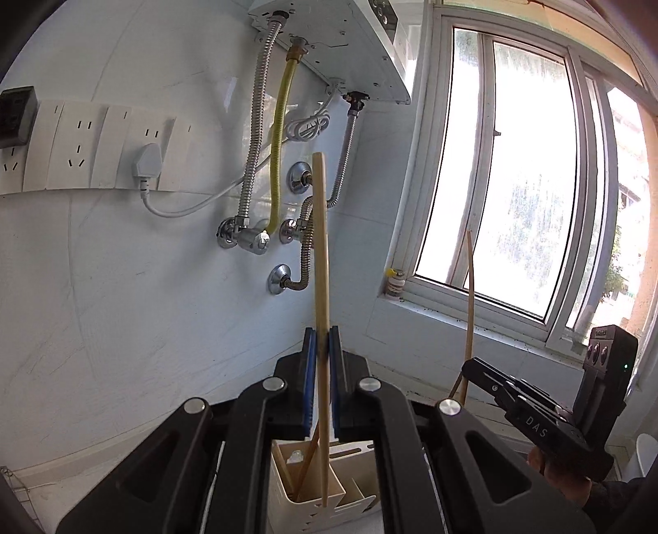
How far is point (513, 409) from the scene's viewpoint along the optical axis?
125 millimetres

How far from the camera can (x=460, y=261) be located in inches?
24.82

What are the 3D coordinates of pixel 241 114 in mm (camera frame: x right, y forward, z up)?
(-120, 294, 231)

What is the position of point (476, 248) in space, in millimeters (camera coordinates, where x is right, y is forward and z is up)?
(429, 622, 78)

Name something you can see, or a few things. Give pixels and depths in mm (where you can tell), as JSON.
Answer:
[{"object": "window", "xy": [513, 185]}, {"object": "upright wooden chopstick", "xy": [320, 246], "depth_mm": 124}, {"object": "cream utensil holder", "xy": [287, 489]}]

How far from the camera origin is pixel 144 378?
28.6 centimetres

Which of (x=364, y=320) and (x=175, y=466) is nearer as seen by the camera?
(x=175, y=466)

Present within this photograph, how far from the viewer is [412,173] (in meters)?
0.605

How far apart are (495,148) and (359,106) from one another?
43.5 centimetres

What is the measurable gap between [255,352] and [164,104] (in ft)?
1.603

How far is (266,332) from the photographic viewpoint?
21.20 inches

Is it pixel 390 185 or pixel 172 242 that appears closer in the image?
pixel 172 242

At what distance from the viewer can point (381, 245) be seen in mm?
626

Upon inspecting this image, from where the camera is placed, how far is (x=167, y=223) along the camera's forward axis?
0.876ft

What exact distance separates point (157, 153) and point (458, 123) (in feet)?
2.412

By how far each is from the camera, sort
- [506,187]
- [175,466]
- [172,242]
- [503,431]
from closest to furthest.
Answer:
1. [175,466]
2. [172,242]
3. [503,431]
4. [506,187]

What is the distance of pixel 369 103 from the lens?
0.576 metres

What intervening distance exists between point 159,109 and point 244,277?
30.6cm
